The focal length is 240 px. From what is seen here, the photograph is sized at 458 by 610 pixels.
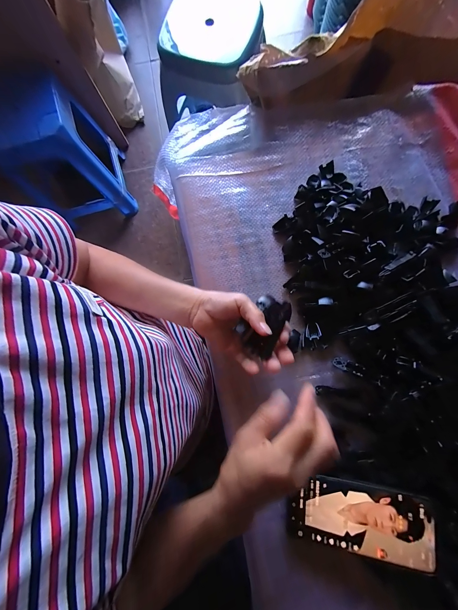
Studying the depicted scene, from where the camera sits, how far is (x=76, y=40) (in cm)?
77.9

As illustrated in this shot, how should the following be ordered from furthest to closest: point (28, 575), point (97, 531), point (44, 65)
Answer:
point (44, 65) → point (97, 531) → point (28, 575)

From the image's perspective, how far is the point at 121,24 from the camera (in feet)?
3.926

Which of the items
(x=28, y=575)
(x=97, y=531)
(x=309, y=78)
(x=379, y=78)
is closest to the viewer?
(x=28, y=575)

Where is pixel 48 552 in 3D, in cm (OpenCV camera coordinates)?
(-10.8, 14.8, 14.1)

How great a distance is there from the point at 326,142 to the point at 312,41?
0.124 m

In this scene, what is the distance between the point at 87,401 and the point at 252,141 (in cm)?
40.1

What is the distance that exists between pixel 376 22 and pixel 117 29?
1445mm

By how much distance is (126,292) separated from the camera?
0.318 m

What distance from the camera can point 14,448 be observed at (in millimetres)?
140

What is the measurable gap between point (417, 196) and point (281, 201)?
7.83 inches

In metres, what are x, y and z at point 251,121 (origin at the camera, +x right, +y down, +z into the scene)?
(0.034, -0.285, 0.366)

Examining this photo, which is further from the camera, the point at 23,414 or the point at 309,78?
the point at 309,78

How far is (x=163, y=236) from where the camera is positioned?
1.152 m

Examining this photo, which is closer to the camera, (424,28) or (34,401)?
(34,401)

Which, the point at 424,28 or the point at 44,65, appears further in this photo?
the point at 44,65

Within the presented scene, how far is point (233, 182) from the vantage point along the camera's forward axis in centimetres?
36.1

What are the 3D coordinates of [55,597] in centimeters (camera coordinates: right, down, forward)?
(-10.4, 17.6, 14.2)

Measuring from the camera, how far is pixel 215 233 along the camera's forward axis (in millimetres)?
353

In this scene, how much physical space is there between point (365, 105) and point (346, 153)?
3.22 inches

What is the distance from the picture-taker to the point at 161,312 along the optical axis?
31.3cm

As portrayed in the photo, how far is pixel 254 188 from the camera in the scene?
36.3 centimetres

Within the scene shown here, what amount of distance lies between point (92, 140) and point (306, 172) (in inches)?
44.67
